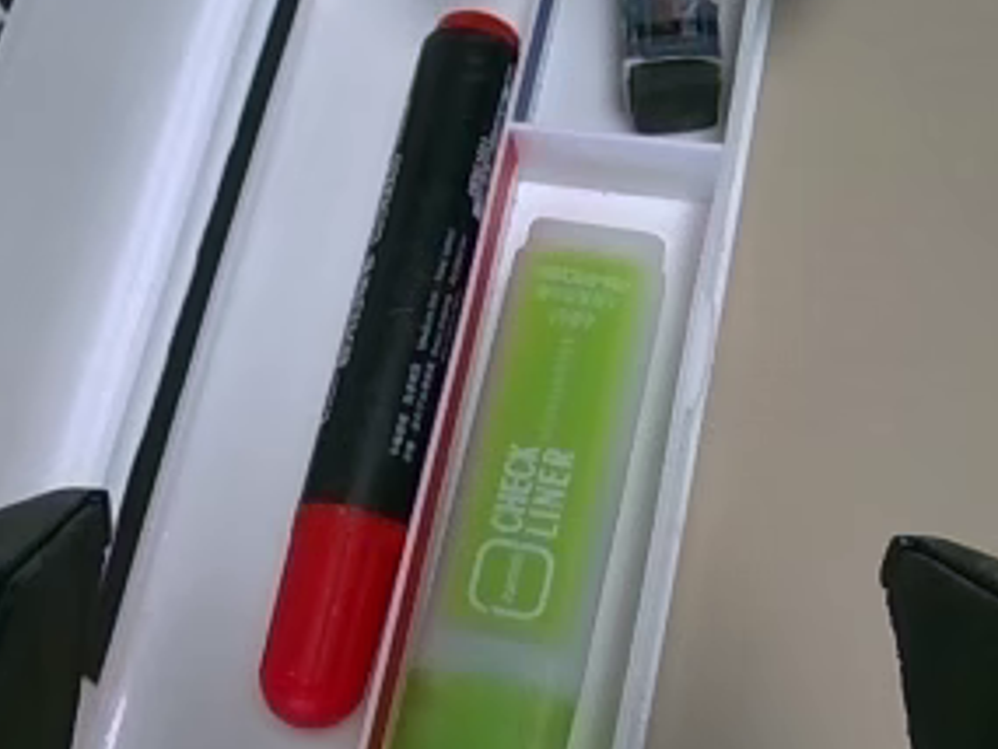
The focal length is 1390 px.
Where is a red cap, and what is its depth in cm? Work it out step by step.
Location: (341, 575)
Endpoints: (305, 724), (355, 510)
Span in pixels = sqrt((355 - 305)^2 + (724 - 510)^2) = 220 px
Actual span ≈ 3.4 cm
Depth = focal length * actual span / span in pixels = 1390 * 3.4 / 220 = 21.5 cm
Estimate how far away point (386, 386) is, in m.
0.221
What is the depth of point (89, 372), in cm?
22.6
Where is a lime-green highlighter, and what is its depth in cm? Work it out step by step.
Location: (502, 645)
Endpoints: (440, 553), (601, 589)
Span in pixels = sqrt((601 - 440)^2 + (589 - 553)^2) = 165 px
Actual span ≈ 2.5 cm
Depth = focal length * actual span / span in pixels = 1390 * 2.5 / 165 = 21.1 cm
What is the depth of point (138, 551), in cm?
22.9
